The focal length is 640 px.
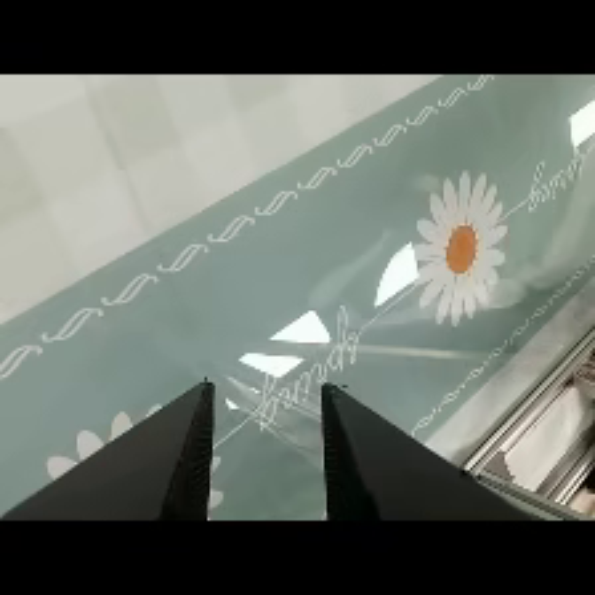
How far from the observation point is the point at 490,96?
473 mm

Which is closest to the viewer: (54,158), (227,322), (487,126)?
(54,158)

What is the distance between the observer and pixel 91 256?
1.014 feet

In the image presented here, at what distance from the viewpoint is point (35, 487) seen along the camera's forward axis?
31.4 centimetres

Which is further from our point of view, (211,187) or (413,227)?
(413,227)

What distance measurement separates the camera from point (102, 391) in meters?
0.326

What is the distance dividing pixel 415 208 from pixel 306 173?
0.337 feet

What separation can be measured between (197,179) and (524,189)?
310 millimetres

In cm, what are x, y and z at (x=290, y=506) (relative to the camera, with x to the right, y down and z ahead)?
(0.9, 13.2, 42.6)

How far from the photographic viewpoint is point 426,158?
442 mm

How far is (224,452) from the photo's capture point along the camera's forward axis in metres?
0.382

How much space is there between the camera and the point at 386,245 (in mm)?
434

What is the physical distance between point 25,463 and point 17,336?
0.064 meters

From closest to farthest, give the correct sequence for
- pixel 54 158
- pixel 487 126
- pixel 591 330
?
pixel 54 158
pixel 487 126
pixel 591 330

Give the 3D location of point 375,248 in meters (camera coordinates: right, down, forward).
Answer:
(0.066, -0.040, 0.428)

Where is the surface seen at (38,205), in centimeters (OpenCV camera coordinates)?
(-10.8, -4.6, 28.9)

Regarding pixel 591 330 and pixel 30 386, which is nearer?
pixel 30 386

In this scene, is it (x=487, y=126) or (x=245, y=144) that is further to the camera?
(x=487, y=126)

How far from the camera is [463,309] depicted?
501 mm

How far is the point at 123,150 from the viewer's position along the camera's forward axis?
12.17 inches

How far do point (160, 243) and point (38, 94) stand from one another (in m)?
0.090

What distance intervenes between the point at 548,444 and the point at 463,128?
0.347 meters

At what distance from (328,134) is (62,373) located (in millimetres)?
206
